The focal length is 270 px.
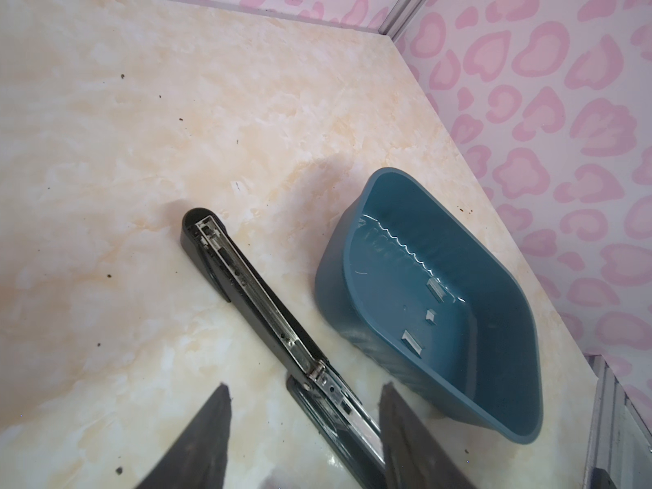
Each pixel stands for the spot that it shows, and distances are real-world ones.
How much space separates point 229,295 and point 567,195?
1.962 ft

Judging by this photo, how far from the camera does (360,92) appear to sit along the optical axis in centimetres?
42.6

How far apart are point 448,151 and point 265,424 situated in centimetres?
50.4

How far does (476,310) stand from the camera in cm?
35.2

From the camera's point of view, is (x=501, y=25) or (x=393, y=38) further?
(x=393, y=38)

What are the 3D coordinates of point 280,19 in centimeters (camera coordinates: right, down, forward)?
(-6.6, -29.5, 37.8)

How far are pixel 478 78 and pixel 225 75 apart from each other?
0.485 metres

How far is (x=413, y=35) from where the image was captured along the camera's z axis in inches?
22.97

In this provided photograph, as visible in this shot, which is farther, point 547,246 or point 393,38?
point 393,38

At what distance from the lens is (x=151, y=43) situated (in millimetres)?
248

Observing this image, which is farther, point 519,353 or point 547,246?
point 547,246

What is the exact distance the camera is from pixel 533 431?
0.253 metres

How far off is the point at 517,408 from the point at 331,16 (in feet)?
1.909

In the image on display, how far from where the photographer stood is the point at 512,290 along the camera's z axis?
1.069 ft

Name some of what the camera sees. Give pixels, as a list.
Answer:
- staples (412,340)
- tub (329,271)

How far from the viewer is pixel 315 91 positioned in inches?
14.25

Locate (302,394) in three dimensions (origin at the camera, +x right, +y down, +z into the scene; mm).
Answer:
(-19, 106, 206)

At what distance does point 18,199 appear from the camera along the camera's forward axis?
155mm
